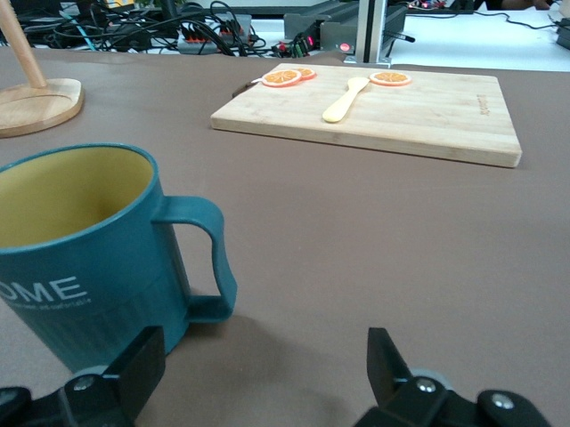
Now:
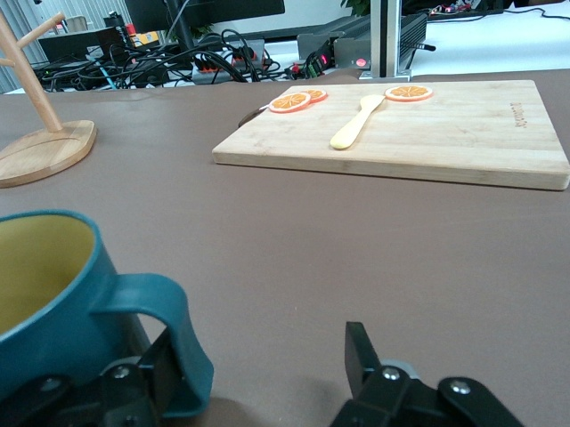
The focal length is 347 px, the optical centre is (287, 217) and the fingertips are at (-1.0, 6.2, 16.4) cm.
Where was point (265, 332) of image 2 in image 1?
[274, 265]
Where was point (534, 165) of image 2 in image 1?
[494, 146]
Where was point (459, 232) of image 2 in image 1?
[432, 196]
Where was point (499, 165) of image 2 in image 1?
[466, 143]
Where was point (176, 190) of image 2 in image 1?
[177, 150]
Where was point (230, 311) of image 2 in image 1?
[241, 249]
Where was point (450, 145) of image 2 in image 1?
[426, 125]
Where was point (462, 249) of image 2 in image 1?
[435, 209]
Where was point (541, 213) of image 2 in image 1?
[497, 184]
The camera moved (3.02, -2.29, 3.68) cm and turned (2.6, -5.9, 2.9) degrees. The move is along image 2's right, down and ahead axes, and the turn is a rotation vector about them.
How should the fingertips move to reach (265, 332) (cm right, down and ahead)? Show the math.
In image 1: (274, 265)
Lens distortion: small
Without the rotation = (274, 265) rotated by (-2.6, 5.9, -2.9) degrees = (313, 281)
Disparity in y = 281 − 332 = -51 px
Pixels from centre = 281 − 217 = 64 px
Depth = (focal length × move down − pixels from centre × move ahead) ÷ disparity = (347 × (-2.29) − 64 × 3.68) ÷ (-51) = (-794.63 − 235.52) ÷ (-51) = -1030.15 ÷ (-51) = 20.2 cm
Right of the camera = (x − centre x) × depth ÷ focal length = (265 − 287) × 20.2 ÷ 347 = -1.3 cm
Down from the camera = (y − centre y) × depth ÷ focal length = (332 − 217) × 20.2 ÷ 347 = 6.7 cm
From the fingertips = (right, down, depth) − fingertips = (-1.3, 6.7, 20.2) − (-1.0, 6.2, 16.4) = (-0.3, 0.5, 3.8) cm
Would the fingertips close on that exact spot? no
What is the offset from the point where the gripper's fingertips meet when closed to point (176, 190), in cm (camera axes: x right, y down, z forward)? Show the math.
In image 1: (177, 150)
Lens distortion: small
Without the rotation = (177, 150) rotated by (-2.6, 5.9, -2.9) degrees = (213, 172)
Disparity in x = 213 − 176 = 37 px
Pixels from centre = 213 − 287 = -74 px
Depth = (focal length × move right − pixels from centre × move ahead) ÷ disparity = (347 × 3.02 − (-74) × 3.68) ÷ 37 = (1047.94 − (-272.32)) ÷ 37 = 1320.26 ÷ 37 = 35.7 cm
Right of the camera = (x − centre x) × depth ÷ focal length = (176 − 287) × 35.7 ÷ 347 = -11.4 cm
Down from the camera = (y − centre y) × depth ÷ focal length = (190 − 217) × 35.7 ÷ 347 = -2.8 cm
From the fingertips = (right, down, depth) − fingertips = (-11.4, -2.8, 35.7) − (-1.0, 6.2, 16.4) = (-10.4, -9.0, 19.3) cm
Would the fingertips close on that exact spot? no
